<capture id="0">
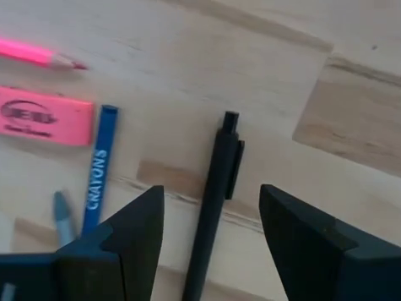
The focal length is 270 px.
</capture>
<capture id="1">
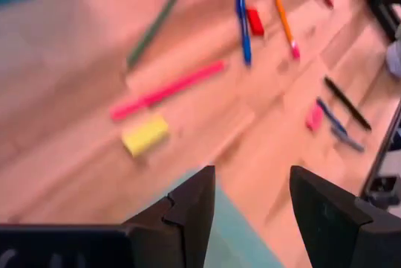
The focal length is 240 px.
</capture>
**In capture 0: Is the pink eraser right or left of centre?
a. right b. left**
b. left

